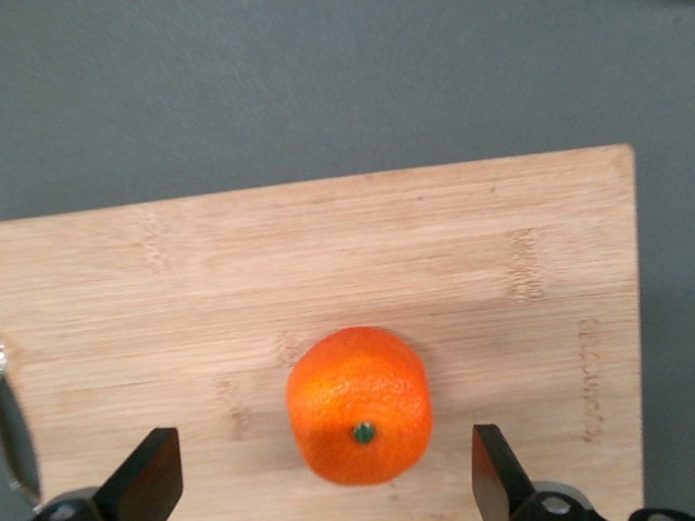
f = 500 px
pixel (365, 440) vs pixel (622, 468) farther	pixel (622, 468)
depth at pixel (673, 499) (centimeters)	27.6
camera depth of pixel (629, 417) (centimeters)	25.6
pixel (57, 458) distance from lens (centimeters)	27.2
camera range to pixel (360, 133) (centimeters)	25.3
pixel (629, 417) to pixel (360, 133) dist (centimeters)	20.4
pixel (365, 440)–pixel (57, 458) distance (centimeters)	18.1
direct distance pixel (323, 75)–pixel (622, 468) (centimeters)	25.9
